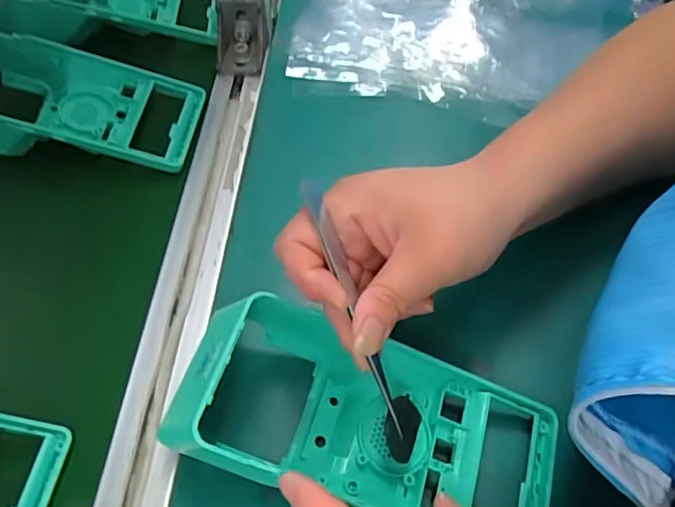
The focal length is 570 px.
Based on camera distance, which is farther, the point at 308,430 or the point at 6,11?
the point at 6,11

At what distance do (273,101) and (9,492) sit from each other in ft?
1.028

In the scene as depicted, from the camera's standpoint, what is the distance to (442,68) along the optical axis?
0.446 m

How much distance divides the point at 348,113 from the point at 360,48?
6.4 cm

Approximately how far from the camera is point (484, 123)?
1.426ft

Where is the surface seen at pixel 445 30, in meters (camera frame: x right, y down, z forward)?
(0.087, -0.178, 0.461)

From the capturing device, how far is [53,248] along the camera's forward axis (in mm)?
570

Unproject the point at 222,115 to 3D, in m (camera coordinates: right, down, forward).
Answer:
(-0.088, -0.105, 0.437)

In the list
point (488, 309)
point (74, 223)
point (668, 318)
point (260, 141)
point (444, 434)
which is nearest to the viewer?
point (668, 318)

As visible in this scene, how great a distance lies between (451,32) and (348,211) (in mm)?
273

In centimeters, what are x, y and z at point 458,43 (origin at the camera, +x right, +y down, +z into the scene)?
(9.6, -16.6, 45.6)

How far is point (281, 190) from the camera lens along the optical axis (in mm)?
407

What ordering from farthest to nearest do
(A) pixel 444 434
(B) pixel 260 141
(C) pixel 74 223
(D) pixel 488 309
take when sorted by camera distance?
(C) pixel 74 223 → (B) pixel 260 141 → (D) pixel 488 309 → (A) pixel 444 434

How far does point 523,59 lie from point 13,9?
1.322 feet

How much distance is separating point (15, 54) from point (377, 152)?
28.7 centimetres

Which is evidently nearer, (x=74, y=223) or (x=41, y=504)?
(x=41, y=504)

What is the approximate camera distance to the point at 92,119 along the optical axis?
41.9cm

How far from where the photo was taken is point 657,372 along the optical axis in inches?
6.91

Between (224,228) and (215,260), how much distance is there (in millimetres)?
24

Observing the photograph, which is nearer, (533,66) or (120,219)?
(533,66)

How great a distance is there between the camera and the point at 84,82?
1.418 feet

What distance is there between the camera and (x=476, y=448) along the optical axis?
27.6 cm

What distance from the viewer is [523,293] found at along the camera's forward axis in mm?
336
